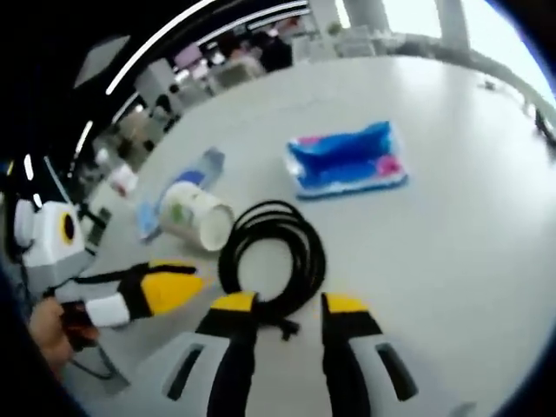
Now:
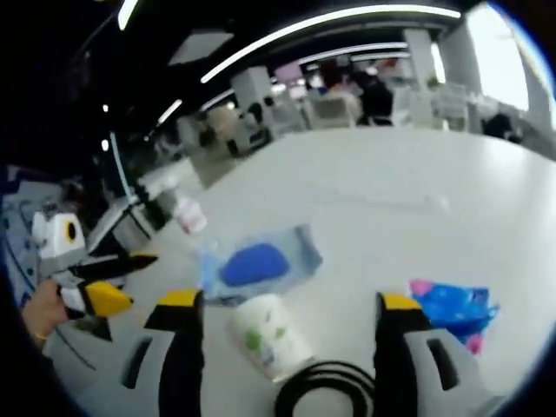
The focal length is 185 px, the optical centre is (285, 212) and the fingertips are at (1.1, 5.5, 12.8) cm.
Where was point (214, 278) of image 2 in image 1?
[151, 216]
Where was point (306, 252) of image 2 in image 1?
[214, 160]
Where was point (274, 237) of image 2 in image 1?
[191, 166]
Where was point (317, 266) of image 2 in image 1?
[223, 162]
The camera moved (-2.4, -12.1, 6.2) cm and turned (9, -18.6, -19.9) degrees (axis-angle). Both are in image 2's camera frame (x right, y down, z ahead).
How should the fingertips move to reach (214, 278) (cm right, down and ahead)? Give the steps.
In image 1: (151, 216)
Lens distortion: too large to triangulate
Depth ≈ 28.3 cm
Right of the camera ≈ -12.2 cm
Down from the camera ≈ 11.3 cm
Offset = (right, down, depth) - fingertips = (-12.2, 11.3, 28.3) - (1.1, 5.5, 12.8) = (-13.3, 5.8, 15.5) cm
If I closed now, would that point be between the fingertips? no
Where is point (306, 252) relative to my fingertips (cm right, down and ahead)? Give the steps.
In image 1: (214, 160)
Lens distortion: too large to triangulate
Depth ≈ 26.5 cm
Right of the camera ≈ 3.0 cm
Down from the camera ≈ 5.9 cm
Offset = (right, down, depth) - fingertips = (3.0, 5.9, 26.5) - (1.1, 5.5, 12.8) = (1.9, 0.4, 13.7) cm
If I closed now, would that point be between the fingertips? no
